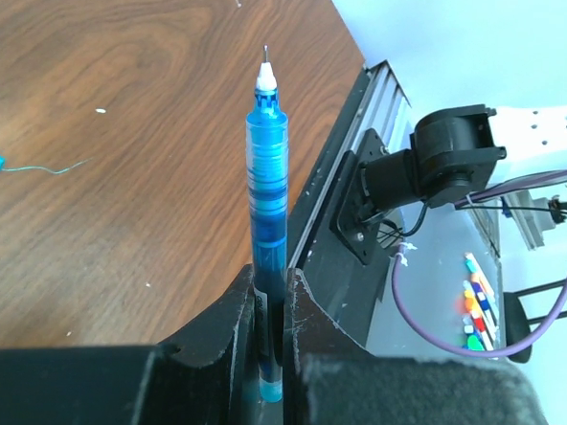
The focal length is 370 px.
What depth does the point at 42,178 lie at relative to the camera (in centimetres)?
19.8

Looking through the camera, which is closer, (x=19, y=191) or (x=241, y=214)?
(x=19, y=191)

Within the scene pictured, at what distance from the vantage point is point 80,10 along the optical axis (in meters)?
0.239

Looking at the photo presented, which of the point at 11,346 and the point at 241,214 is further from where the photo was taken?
the point at 241,214

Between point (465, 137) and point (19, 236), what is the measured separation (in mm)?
359

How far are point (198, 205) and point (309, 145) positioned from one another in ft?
0.568

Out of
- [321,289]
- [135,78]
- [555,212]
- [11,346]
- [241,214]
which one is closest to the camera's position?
[11,346]

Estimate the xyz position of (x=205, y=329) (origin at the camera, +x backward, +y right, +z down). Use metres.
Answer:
(-0.083, -0.017, 0.026)

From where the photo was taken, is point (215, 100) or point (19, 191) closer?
point (19, 191)

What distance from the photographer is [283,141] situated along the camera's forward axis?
0.281ft

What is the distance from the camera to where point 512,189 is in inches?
25.93

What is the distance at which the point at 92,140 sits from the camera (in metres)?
0.224

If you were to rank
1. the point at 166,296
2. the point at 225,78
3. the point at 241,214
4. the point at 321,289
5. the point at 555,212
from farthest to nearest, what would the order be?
the point at 555,212, the point at 321,289, the point at 225,78, the point at 241,214, the point at 166,296

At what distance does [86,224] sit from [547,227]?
140.6cm

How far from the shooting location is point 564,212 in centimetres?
114.8

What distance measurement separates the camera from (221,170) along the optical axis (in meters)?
0.296

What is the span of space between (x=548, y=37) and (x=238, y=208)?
0.543 metres

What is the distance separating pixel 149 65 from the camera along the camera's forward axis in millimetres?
269

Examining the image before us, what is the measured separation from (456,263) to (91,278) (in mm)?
610

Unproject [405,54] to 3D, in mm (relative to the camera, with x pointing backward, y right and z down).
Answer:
(-618, 205, -266)

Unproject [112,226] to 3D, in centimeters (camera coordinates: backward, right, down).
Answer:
(-22.0, -10.0, 0.8)

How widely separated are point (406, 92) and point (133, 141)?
21.85 inches

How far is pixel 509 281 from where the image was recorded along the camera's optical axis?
88.95 inches
